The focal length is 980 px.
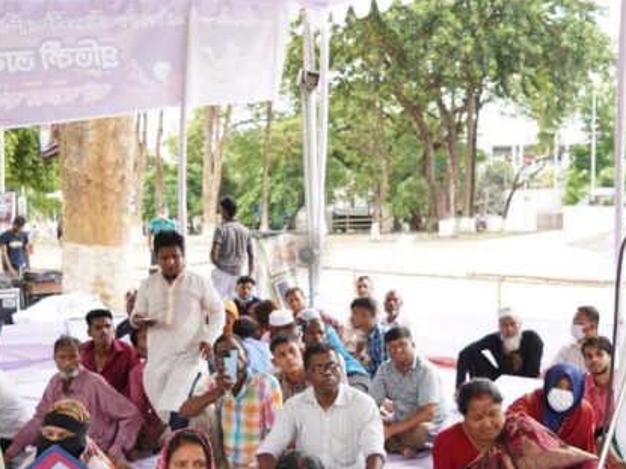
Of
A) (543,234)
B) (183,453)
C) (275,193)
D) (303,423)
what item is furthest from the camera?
(275,193)

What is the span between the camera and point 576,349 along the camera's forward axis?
566cm

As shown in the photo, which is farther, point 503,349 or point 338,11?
point 338,11

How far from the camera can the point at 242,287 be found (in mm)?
8259

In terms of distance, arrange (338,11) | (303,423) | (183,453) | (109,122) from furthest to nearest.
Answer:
(109,122) → (338,11) → (303,423) → (183,453)

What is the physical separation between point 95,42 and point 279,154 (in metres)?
22.5

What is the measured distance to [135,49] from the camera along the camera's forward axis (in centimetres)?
927

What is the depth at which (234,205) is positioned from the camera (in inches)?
358

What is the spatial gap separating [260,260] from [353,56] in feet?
51.5

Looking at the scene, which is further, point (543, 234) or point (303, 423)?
point (543, 234)

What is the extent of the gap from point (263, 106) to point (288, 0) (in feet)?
67.4

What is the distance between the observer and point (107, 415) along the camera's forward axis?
563 centimetres

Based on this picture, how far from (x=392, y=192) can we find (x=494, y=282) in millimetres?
14030

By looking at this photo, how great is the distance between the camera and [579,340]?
5713 mm

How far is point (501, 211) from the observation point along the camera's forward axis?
109ft

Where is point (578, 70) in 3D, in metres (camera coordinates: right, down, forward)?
(6.28, -3.88, 23.25)

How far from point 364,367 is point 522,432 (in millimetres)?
3101

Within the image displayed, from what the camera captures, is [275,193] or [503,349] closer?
[503,349]

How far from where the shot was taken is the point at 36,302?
40.2 ft

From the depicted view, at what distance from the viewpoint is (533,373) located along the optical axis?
6.34 meters

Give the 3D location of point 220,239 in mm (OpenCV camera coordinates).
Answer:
(-850, 44, 9071)

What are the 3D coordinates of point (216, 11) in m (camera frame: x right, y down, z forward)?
(-0.90, -2.07, 9.25)

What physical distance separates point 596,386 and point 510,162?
104 ft
